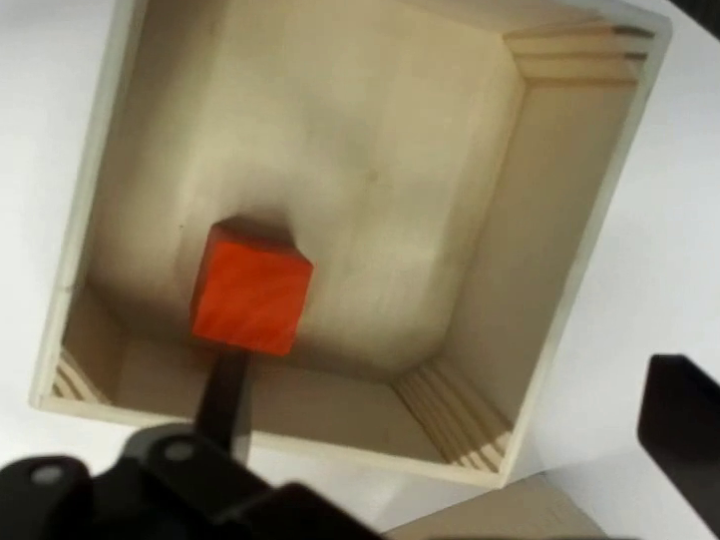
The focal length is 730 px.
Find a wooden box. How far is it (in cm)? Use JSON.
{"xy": [373, 91], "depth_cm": 23.3}
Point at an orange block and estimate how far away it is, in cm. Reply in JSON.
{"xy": [253, 273], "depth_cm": 20.9}
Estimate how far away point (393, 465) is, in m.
0.204
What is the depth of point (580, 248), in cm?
19.7
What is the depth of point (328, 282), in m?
0.248
